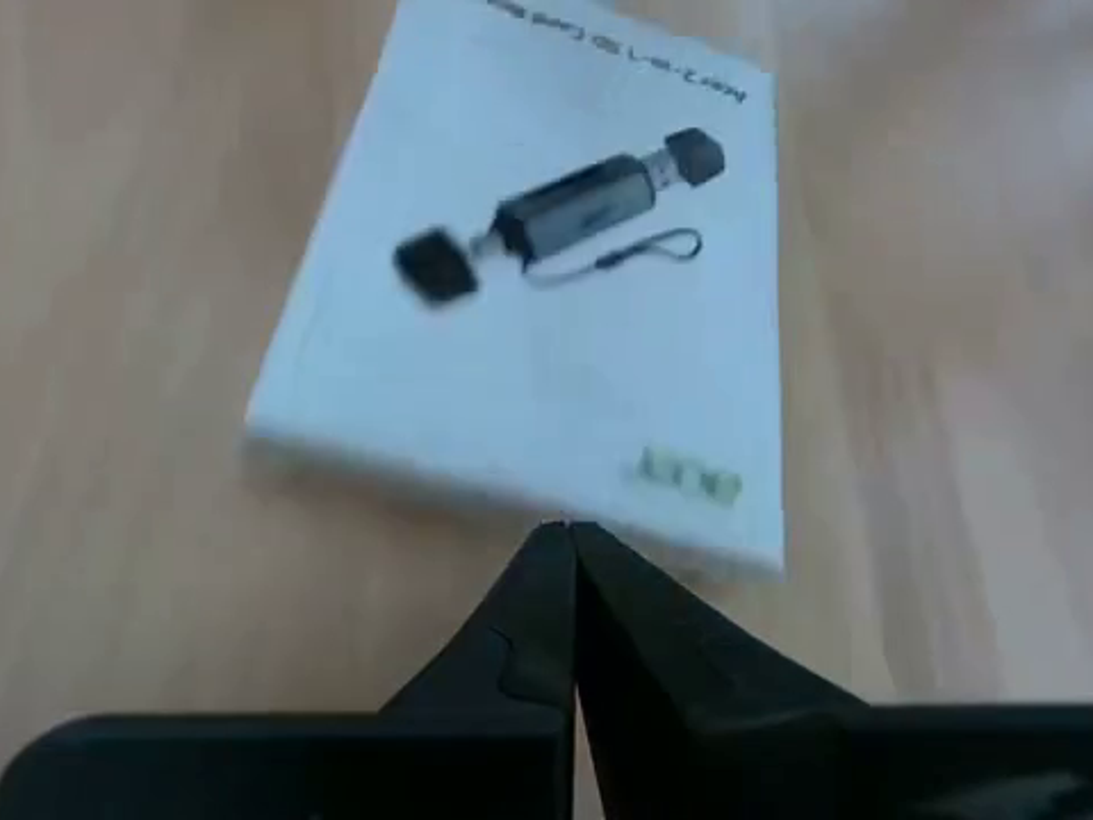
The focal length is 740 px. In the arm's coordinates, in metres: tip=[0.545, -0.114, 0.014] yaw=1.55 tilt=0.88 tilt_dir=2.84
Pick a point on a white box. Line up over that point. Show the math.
White box: at (574, 399)
Spot straight below the gripper: (533, 568)
Offset right in the picture ≈ 0.003 m
Offset up in the picture ≈ 0.023 m
Picture right, in the arm's axes = (cos(yaw), sin(yaw)) = (cos(1.55), sin(1.55)) = (0.021, 1.000)
Picture up, in the arm's axes = (-sin(yaw), cos(yaw)) = (-1.000, 0.021)
Move = offset right · picture right + offset up · picture up = 0.003 · (0.021, 1.000) + 0.023 · (-1.000, 0.021) = (-0.023, 0.003) m
New position = tip + move = (0.545, -0.114) + (-0.023, 0.003) = (0.522, -0.111) m
Length of the move = √((-0.023)² + 0.003²) = 0.023 m
Lined up before moving (within 0.02 m)? 0.023 ≥ 0.02, so no
